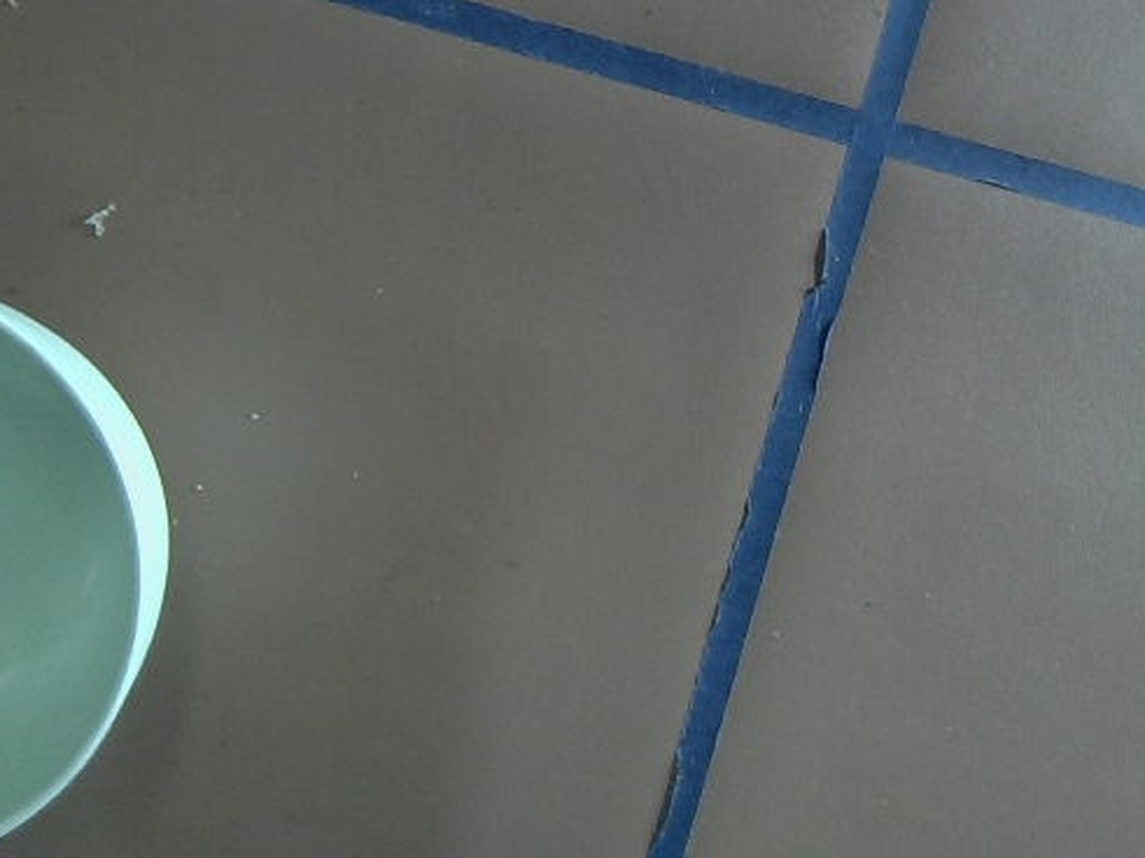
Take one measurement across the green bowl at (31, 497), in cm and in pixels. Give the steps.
Actual span ≈ 10.7 cm
Opposite edges: (33, 322), (33, 812)
Span in pixels = 812 − 322 = 490 px
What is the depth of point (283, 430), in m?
0.289
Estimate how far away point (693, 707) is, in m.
0.296
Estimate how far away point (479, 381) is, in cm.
28.9
